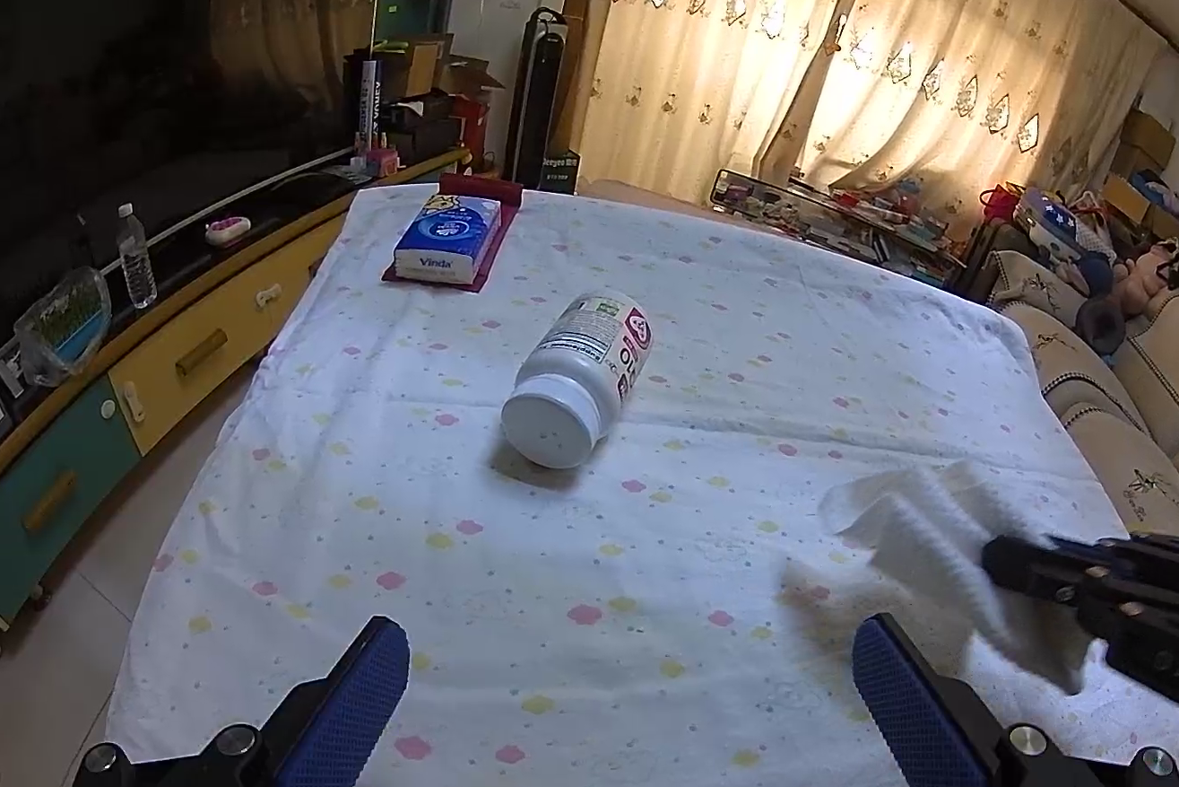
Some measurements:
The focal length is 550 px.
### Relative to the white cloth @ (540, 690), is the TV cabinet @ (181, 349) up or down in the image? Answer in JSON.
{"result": "up"}

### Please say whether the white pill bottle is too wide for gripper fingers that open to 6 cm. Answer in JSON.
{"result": false}

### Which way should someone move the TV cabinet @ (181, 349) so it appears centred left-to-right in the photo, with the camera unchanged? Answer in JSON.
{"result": "right"}

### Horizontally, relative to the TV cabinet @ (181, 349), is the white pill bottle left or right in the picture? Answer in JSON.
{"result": "right"}

